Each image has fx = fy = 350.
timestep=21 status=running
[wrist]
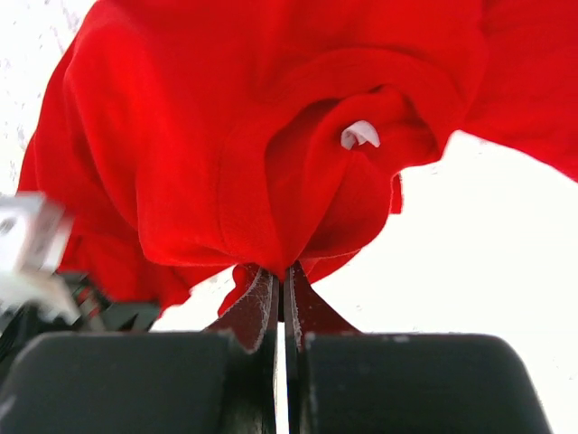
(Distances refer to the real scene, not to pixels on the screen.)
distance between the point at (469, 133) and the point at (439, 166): 2.9 centimetres
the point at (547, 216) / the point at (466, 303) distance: 8.7 centimetres
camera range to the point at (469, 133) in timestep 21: 23.5 centimetres
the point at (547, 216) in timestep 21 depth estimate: 24.7 centimetres
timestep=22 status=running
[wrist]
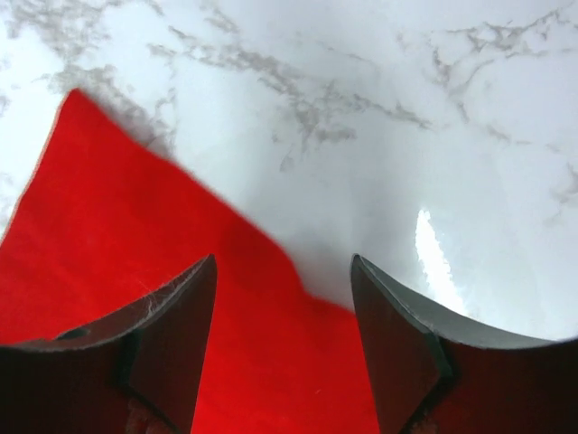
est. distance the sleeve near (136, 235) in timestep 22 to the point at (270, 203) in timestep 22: 6.5 centimetres
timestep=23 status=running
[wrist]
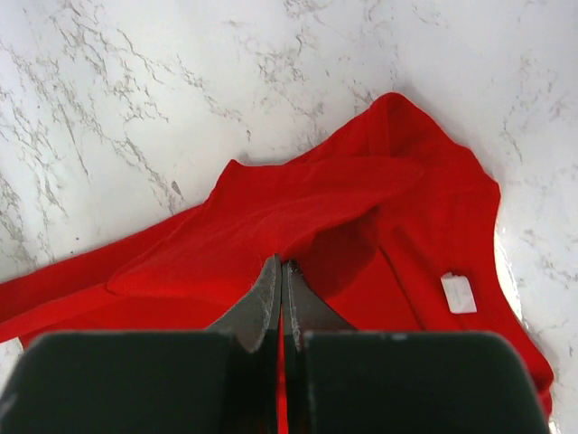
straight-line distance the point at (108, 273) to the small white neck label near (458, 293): 33.9 centimetres
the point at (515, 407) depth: 3.0 centimetres
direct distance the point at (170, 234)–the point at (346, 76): 20.4 centimetres
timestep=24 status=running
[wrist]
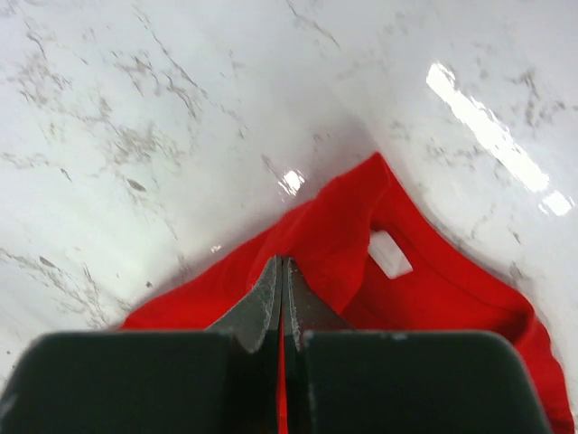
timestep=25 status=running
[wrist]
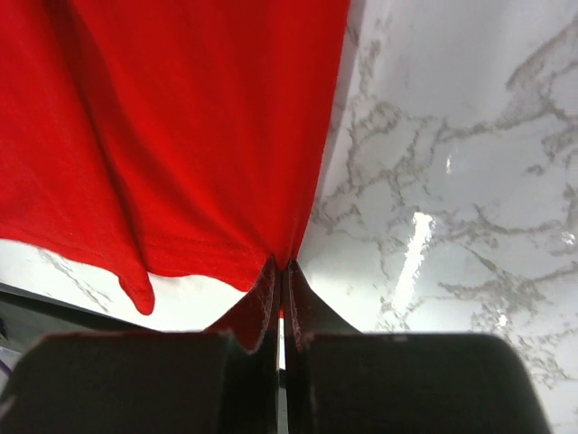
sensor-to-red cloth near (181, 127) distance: 11.9 centimetres
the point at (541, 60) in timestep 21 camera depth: 21.5 centimetres
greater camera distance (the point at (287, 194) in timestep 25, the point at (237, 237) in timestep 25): the point at (237, 237) in timestep 25
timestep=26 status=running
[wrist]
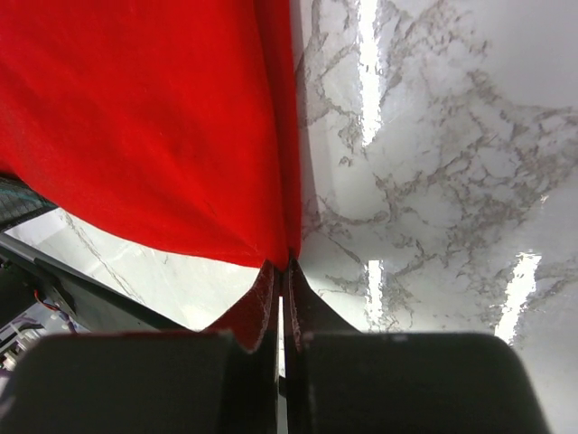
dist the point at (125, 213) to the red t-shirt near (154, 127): 6.3 centimetres
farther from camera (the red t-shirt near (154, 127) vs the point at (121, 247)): the point at (121, 247)
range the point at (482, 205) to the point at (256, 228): 7.5 centimetres
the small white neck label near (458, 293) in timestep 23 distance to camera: 23.8 centimetres
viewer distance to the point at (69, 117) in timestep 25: 12.8 centimetres
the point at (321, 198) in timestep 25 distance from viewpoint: 12.4 centimetres
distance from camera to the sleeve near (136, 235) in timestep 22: 16.3 centimetres
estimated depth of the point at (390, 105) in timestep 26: 9.0 centimetres
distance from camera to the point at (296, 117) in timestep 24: 18.0 centimetres
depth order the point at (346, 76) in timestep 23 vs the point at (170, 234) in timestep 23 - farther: the point at (170, 234) in timestep 23
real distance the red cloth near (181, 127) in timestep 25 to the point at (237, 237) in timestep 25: 4.9 centimetres
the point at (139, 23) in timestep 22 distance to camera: 14.7 centimetres
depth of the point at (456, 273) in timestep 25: 12.8 centimetres
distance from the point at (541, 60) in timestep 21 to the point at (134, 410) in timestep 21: 27.5 centimetres
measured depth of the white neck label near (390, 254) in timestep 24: 19.5 centimetres
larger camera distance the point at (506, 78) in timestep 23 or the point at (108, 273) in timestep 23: the point at (108, 273) in timestep 23
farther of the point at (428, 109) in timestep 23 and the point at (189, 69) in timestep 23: the point at (189, 69) in timestep 23
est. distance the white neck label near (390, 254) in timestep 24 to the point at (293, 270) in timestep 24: 8.8 centimetres
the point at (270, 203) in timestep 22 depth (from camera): 15.4 centimetres
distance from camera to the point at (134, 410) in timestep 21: 3.0 centimetres
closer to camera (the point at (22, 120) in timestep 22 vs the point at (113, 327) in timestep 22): the point at (113, 327) in timestep 22
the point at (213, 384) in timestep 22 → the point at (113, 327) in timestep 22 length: 11.1 centimetres
